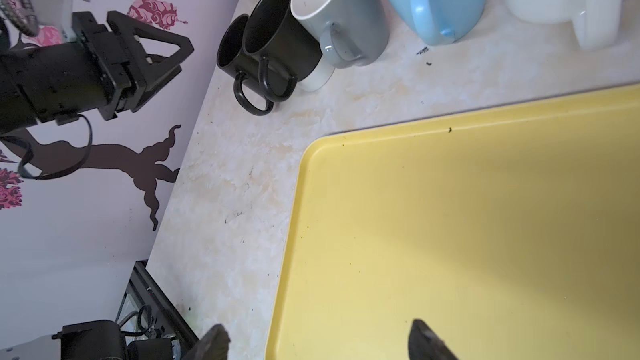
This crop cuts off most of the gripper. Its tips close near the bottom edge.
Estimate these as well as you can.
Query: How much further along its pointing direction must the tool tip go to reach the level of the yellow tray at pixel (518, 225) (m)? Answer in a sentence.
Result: Ignoring sideways offset, the yellow tray at pixel (518, 225) is ahead of the fingertips along the tool axis by 0.101 m.
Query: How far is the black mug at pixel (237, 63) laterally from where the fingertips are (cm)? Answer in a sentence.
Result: The left/right displacement of the black mug at pixel (237, 63) relative to the tool tip is 11.0 cm to the left.
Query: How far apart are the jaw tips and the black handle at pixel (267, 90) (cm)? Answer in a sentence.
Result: The gap from the gripper tips to the black handle at pixel (267, 90) is around 29.4 cm.
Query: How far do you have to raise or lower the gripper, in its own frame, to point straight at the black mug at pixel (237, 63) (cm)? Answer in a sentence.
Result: For the arm to point straight at the black mug at pixel (237, 63), its up/down shift in the end effector's frame is 6.3 cm up.
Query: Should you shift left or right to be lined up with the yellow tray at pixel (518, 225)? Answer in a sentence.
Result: With the gripper as reference, the yellow tray at pixel (518, 225) sits to the right.
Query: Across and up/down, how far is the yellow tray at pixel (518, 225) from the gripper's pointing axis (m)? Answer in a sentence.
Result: The alignment correction needed for the yellow tray at pixel (518, 225) in gripper coordinates is 0.144 m to the right and 0.024 m down.
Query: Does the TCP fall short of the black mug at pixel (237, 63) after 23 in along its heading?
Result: no
